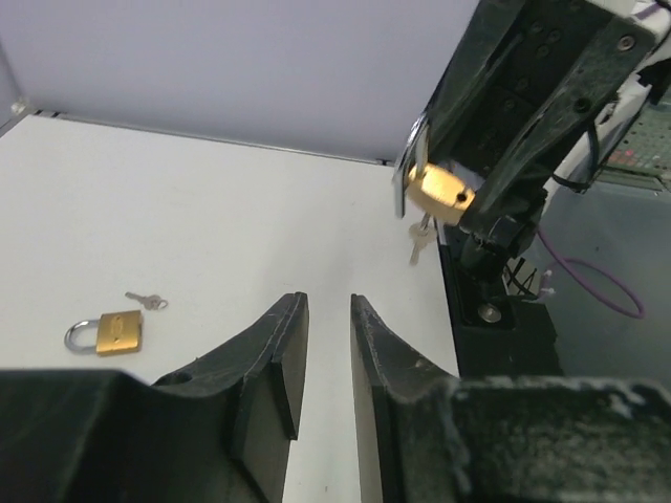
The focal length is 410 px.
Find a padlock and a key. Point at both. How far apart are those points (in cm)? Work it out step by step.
Padlock: at (120, 329), depth ≈ 43.0 cm
Key: at (423, 235), depth ≈ 61.1 cm
Offset in the image plane ≈ 37.2 cm
Depth offset = 61.1 − 43.0 = 18.1 cm
Distance = √(offset in the image plane² + depth offset²) = √(37.2² + 18.1²) = 41.4 cm
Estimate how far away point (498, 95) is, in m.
0.229
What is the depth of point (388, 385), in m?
0.070
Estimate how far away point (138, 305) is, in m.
0.471
